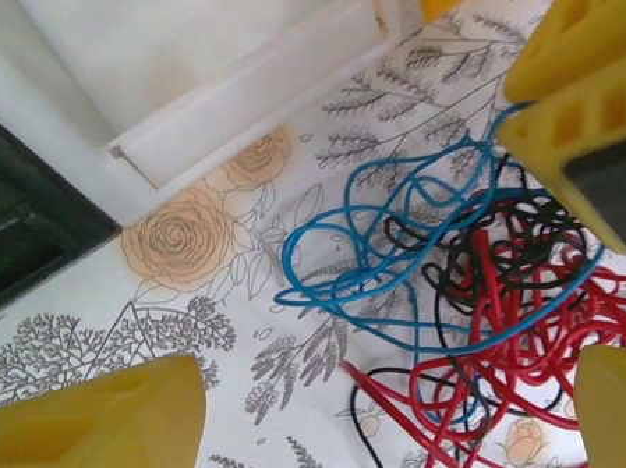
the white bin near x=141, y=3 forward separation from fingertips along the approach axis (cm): 13.7
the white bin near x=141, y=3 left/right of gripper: left
